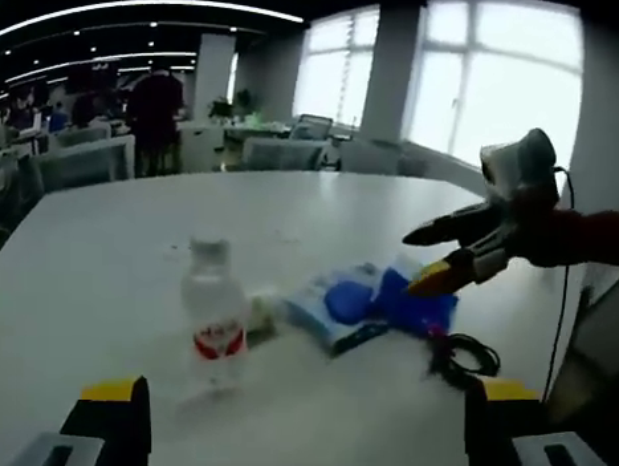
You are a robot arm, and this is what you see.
Please determine whether point (220, 325) is closer to the camera than point (420, 146). (yes/no)
Answer: Yes
Of the two, point (520, 371) and point (493, 339), which is closest to the camera?
Answer: Point (520, 371)
How much distance separates the camera from point (383, 308)? A rough figure will do. Say it as you would aloud.
Answer: Fifteen inches
